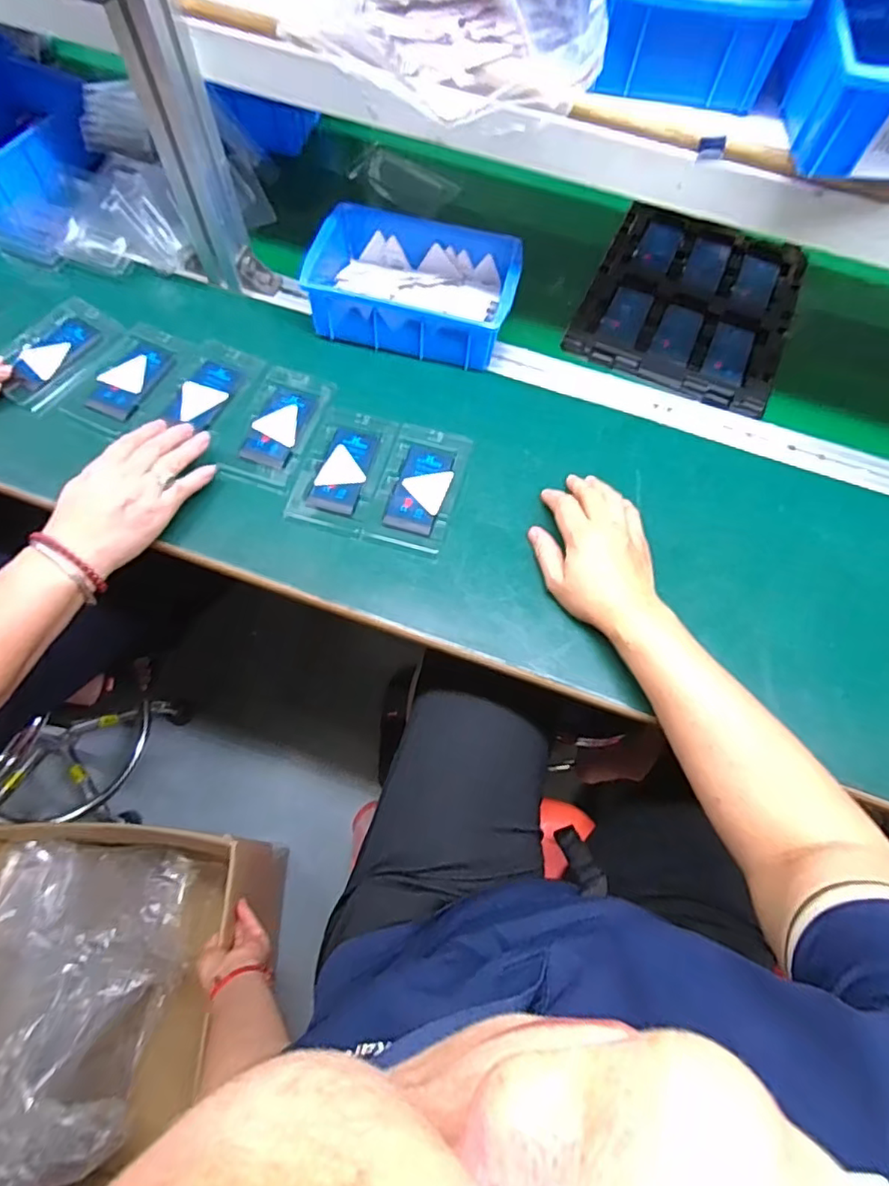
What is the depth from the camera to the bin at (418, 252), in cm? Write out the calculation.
Edge pixels: (301, 263), (511, 307)
Actual size across the view ≈ 22.3 cm
Size in the image = √((511 − 301)² + (307 − 263)²) = 215 px
Focal length ≈ 580 px
Distance = focal length × actual size ÷ size in the image = 580 × 22.3 ÷ 215 = 60.2 cm
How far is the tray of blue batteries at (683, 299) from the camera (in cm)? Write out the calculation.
Edge pixels: (593, 277), (788, 337)
Actual size across the view ≈ 22.9 cm
Size in the image = √((788 − 593)² + (337 − 277)²) = 204 px
Distance = focal length × actual size ÷ size in the image = 580 × 22.9 ÷ 204 = 65.1 cm
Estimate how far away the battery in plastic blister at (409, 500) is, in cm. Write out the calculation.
Edge pixels: (428, 429), (394, 547)
Actual size across the view ≈ 11.4 cm
Size in the image = √((428 − 394)² + (547 − 429)²) = 123 px
Distance = focal length × actual size ÷ size in the image = 580 × 11.4 ÷ 123 = 53.8 cm
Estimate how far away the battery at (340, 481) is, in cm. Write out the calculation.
Edge pixels: (360, 413), (322, 527)
Actual size across the view ≈ 11.3 cm
Size in the image = √((360 − 322)² + (527 − 413)²) = 120 px
Distance = focal length × actual size ÷ size in the image = 580 × 11.3 ÷ 120 = 54.6 cm
